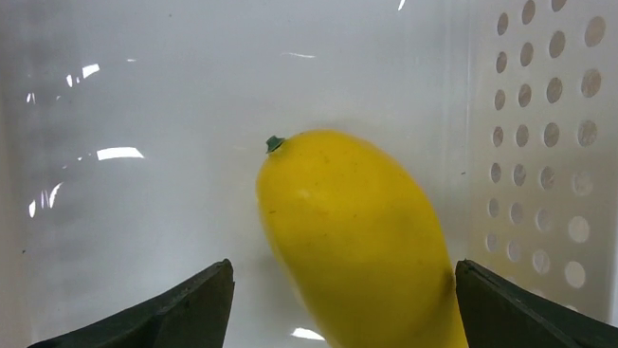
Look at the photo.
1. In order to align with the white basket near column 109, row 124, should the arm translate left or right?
Left
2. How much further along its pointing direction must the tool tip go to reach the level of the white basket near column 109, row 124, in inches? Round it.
Roughly 2 in
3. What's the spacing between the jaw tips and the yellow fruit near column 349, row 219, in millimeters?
Roughly 31 mm
